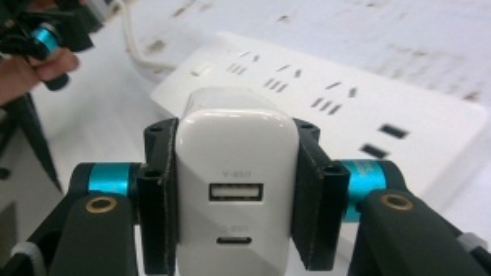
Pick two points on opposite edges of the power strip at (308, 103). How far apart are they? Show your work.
Real size ≈ 21.3 cm
Edge pixels: (186, 60), (479, 165)
Size in the image = √((479 − 186)² + (165 − 60)²) = 311 px
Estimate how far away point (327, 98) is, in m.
0.200
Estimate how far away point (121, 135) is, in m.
0.339
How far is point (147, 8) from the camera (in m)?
0.504
